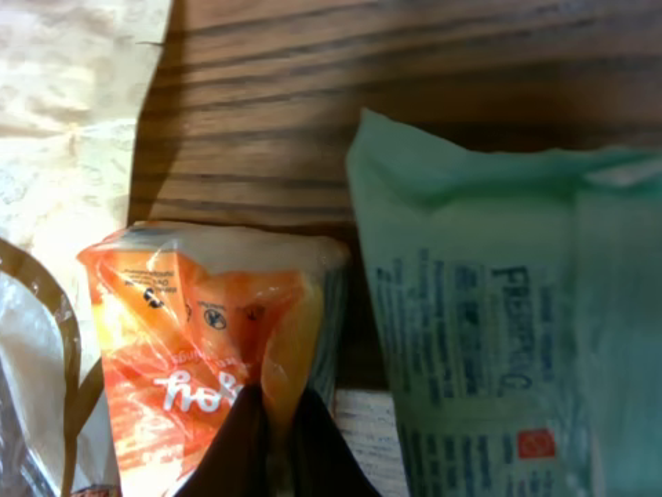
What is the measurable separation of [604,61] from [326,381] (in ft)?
0.242

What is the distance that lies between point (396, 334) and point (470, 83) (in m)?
0.044

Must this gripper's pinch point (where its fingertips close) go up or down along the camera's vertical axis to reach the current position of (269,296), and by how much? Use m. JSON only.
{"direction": "up", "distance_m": 0.026}

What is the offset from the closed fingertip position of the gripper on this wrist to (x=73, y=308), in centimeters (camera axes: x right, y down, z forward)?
(-5.6, -1.9, 1.3)

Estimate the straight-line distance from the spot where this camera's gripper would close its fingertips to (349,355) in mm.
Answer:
18

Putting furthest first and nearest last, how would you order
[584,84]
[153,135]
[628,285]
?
[153,135] → [584,84] → [628,285]

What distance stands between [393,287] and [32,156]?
0.070 m

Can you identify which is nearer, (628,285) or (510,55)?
(628,285)

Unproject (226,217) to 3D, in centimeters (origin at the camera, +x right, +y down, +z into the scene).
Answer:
(-2.3, -0.7, 9.8)

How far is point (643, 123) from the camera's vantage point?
0.240 ft

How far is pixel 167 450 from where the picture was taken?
0.317 ft

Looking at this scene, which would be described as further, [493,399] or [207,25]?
[207,25]

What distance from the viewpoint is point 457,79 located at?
0.078 meters

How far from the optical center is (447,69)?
0.078 metres

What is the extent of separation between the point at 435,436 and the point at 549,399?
0.018 m

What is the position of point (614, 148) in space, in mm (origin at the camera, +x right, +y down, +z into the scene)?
(45, -16, 75)

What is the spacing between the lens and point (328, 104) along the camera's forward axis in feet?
0.279

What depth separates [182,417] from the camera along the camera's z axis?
0.093 meters

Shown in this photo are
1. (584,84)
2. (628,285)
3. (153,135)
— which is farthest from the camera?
(153,135)

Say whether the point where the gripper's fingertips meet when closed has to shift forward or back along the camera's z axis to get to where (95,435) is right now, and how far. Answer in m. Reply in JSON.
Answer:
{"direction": "forward", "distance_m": 0.028}

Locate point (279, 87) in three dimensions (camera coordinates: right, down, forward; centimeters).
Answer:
(-1.0, -3.1, 8.6)

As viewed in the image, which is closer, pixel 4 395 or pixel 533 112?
pixel 533 112

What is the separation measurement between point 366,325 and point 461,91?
0.048 m

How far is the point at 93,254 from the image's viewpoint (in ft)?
0.289

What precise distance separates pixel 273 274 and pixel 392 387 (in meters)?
0.027

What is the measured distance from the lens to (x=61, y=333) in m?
0.110

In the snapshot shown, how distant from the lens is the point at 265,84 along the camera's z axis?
8.7cm
